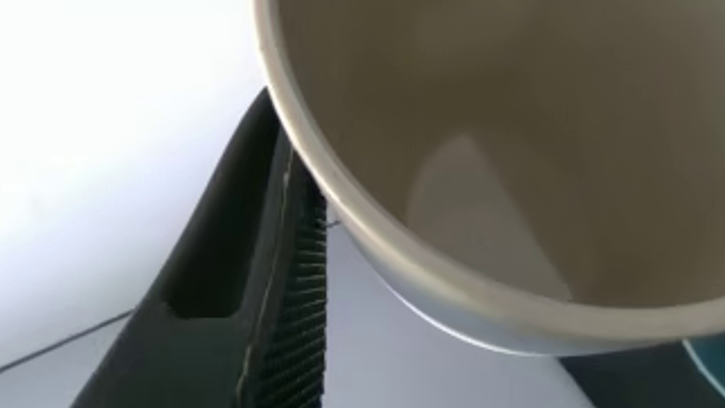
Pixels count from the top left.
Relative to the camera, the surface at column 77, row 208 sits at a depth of 0.46 m.
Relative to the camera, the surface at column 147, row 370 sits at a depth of 0.08 m.
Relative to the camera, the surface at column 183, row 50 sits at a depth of 0.39 m.
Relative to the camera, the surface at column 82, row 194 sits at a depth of 0.45 m.
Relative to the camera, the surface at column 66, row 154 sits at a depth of 0.42 m.
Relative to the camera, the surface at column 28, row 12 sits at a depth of 0.34 m.
